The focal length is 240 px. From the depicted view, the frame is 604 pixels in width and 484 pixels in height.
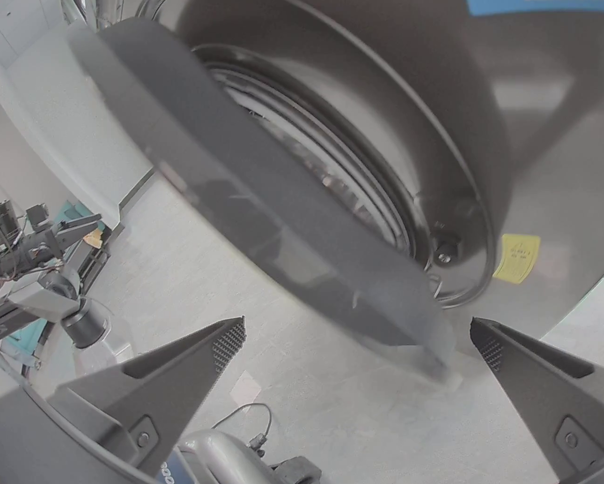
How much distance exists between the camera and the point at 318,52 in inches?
2.98

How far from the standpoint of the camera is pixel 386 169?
0.375ft

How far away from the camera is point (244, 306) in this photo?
91.8cm

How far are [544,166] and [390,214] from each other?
0.101 m

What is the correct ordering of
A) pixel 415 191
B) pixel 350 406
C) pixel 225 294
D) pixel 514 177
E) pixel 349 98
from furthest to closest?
1. pixel 225 294
2. pixel 350 406
3. pixel 415 191
4. pixel 349 98
5. pixel 514 177

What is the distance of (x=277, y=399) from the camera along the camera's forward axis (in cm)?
64.3

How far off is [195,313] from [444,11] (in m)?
1.181

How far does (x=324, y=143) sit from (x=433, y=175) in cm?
6.4

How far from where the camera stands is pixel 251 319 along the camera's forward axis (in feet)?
2.837

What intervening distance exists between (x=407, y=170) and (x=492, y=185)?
4.0cm

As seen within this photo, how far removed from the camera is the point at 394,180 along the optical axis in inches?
4.57

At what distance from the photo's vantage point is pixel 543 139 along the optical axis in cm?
4.4

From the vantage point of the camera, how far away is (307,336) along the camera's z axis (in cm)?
70.7

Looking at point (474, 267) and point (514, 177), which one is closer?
point (514, 177)

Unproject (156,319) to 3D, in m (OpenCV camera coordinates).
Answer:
(-0.727, 0.399, 1.158)

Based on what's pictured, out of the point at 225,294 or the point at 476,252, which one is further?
the point at 225,294

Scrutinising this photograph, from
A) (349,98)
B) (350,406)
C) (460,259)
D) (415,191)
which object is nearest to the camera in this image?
(349,98)

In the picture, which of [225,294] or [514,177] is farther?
[225,294]

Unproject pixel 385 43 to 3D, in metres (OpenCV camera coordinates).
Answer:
(0.023, -0.058, 0.055)

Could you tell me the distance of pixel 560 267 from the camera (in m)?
0.077

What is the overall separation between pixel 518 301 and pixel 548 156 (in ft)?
0.416

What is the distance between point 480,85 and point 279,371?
2.551 feet

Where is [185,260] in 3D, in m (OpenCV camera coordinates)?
(-0.653, 0.113, 1.349)
